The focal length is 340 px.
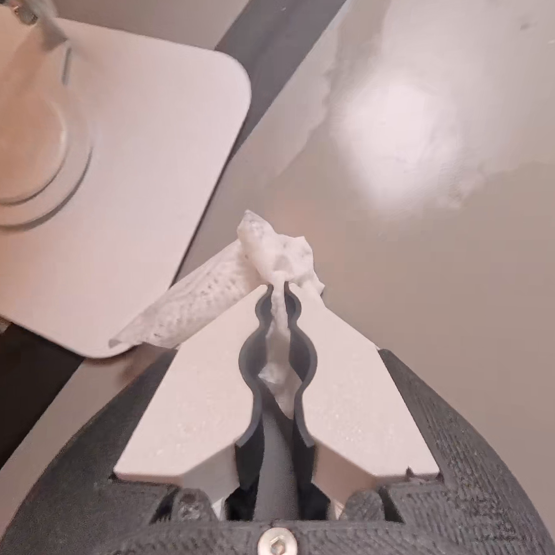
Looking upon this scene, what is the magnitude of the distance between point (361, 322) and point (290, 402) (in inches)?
1.82

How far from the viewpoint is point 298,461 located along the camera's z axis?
13.1 cm

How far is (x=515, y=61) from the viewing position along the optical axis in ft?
0.541

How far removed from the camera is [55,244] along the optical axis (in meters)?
0.181

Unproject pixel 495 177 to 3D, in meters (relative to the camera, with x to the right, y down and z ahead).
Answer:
(0.096, -0.042, 0.152)

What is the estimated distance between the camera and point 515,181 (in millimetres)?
150

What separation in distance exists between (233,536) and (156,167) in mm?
174

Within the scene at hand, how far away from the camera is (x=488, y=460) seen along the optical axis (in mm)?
62

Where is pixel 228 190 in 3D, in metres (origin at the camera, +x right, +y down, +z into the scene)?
(-0.024, -0.041, 0.176)

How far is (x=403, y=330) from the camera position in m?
0.142

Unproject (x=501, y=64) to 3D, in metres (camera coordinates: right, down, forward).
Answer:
(0.103, -0.094, 0.166)

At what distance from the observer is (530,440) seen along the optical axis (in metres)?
0.121

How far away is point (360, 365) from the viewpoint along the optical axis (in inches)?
3.46

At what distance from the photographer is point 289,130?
0.585 ft

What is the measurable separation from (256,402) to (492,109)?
16.8cm

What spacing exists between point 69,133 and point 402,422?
0.214 metres
